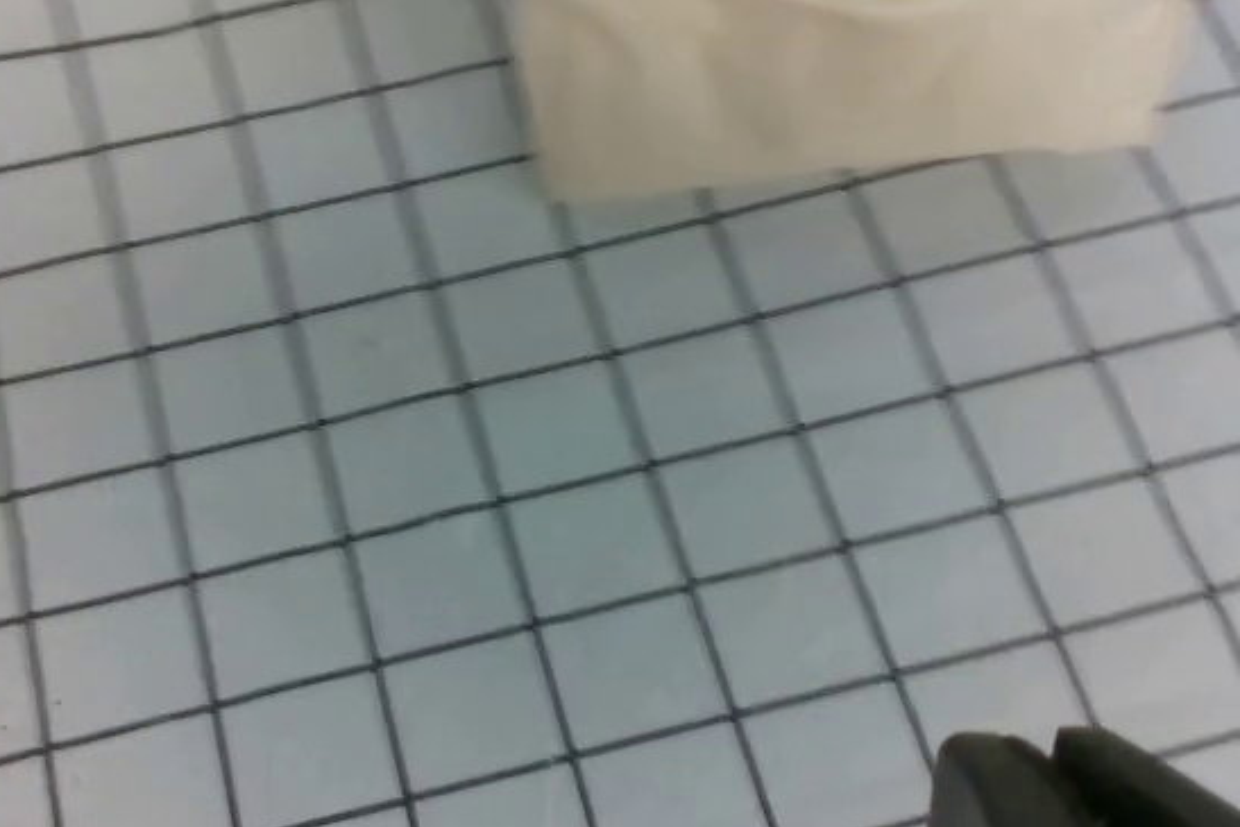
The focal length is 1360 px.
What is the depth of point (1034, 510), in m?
0.424
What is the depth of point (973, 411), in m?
0.439
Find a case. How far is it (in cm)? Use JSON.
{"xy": [833, 39], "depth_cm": 38.9}
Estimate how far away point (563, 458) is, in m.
0.439
